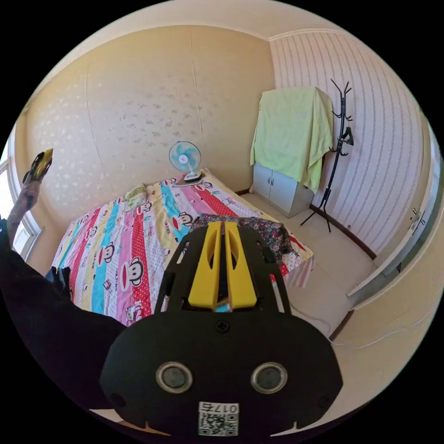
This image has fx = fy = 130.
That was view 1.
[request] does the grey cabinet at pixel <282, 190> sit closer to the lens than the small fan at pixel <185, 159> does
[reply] nope
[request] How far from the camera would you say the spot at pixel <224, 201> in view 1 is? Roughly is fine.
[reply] Roughly 0.93 m from the viewpoint.
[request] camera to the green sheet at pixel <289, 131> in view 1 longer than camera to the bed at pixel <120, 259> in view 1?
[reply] yep
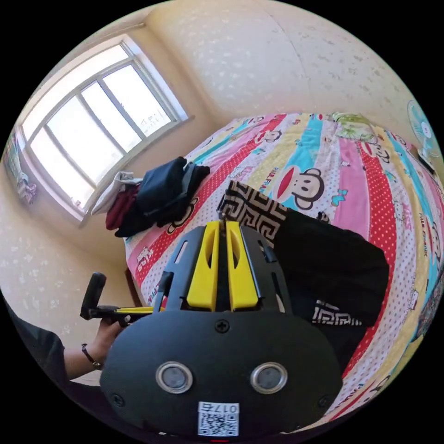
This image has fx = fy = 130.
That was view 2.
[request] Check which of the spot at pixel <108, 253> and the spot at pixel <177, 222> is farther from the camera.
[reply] That would be the spot at pixel <108, 253>.
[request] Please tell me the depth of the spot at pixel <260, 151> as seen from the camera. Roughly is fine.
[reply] Close to 0.54 m.
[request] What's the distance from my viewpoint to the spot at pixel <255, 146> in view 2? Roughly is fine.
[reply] The depth is 0.59 m.
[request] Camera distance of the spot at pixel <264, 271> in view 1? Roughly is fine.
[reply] Roughly 0.07 m from the viewpoint.
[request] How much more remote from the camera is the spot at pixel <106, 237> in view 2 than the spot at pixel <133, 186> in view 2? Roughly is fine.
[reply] Close to 0.67 m.
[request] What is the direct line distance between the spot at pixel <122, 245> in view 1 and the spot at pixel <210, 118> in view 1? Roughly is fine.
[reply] Straight line: 1.55 m.
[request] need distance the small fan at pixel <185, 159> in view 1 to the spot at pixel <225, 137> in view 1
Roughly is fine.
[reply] approx 0.68 m
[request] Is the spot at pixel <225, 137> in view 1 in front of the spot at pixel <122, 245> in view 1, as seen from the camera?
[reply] nope
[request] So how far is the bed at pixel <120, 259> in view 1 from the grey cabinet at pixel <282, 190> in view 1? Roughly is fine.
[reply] My estimate is 1.76 m.
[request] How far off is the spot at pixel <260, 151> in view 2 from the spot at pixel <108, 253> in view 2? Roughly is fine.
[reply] Straight line: 1.88 m.
